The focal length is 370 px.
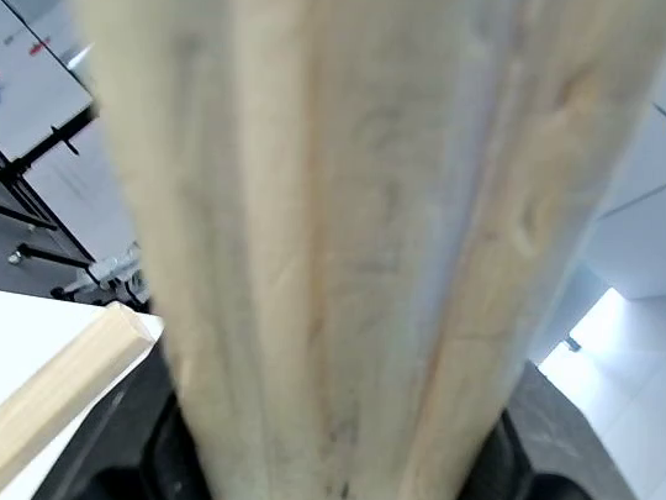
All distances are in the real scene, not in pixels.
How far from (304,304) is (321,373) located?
0.042ft

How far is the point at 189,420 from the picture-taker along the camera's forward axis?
65mm

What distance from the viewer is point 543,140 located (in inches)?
2.24

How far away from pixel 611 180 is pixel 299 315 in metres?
0.057

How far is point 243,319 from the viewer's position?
0.063 meters

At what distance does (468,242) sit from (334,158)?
0.083ft

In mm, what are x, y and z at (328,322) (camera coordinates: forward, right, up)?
(62, -1, -12)

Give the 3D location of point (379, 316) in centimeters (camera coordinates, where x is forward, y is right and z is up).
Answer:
(6.1, 0.8, -1.1)

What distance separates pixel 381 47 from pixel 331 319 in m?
0.041

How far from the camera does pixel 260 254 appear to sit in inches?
2.45

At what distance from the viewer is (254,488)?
6.5 cm

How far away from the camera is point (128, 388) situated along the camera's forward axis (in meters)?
0.067

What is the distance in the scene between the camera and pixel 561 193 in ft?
0.190

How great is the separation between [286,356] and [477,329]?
3.3cm

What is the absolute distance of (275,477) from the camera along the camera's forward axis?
64 mm

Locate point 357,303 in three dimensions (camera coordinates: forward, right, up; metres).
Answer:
(0.060, 0.004, -0.009)

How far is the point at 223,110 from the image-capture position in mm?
58
